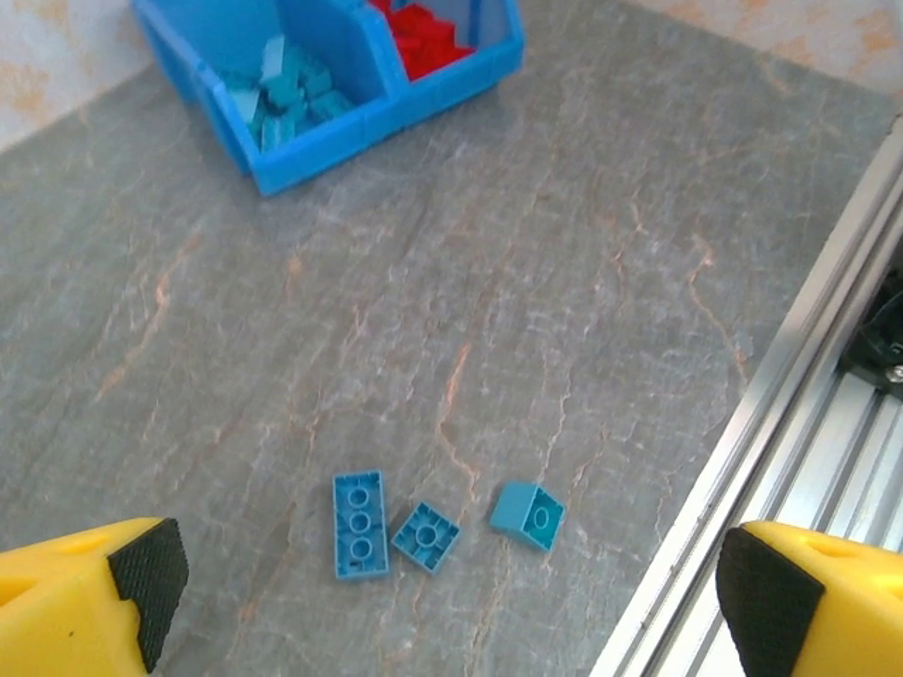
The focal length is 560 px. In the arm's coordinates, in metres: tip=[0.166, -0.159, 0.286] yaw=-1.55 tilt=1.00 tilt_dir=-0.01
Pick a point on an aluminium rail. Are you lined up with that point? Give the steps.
Aluminium rail: at (790, 425)
Spot straight below the gripper: (439, 638)
Offset right in the image: about 0.259 m
Offset up in the image: about 0.139 m
Image right, in the arm's axes = (cos(yaw), sin(yaw)) = (cos(-1.55), sin(-1.55)) = (0.021, -1.000)
Image up, in the arm's axes = (-sin(yaw), cos(yaw)) = (1.000, 0.021)
Move = offset right * image right + offset up * image up = 0.259 * (0.021, -1.000) + 0.139 * (1.000, 0.021) = (0.144, -0.256) m
New position = tip + move = (0.166, -0.159) + (0.144, -0.256) = (0.310, -0.415) m
Distance to move = sqrt(0.144^2 + (-0.256)^2) = 0.294 m
Lined up (within 0.02 m)? 0.294 >= 0.02, so no
